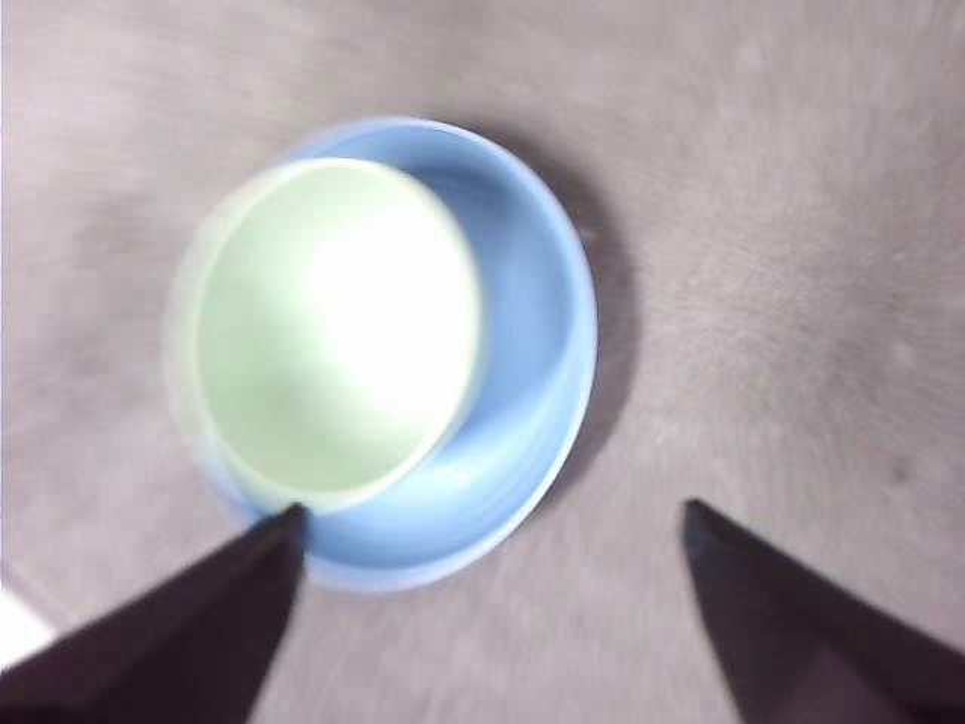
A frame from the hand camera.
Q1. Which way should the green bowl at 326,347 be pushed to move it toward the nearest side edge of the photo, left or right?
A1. left

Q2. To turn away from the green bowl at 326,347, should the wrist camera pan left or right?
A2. right

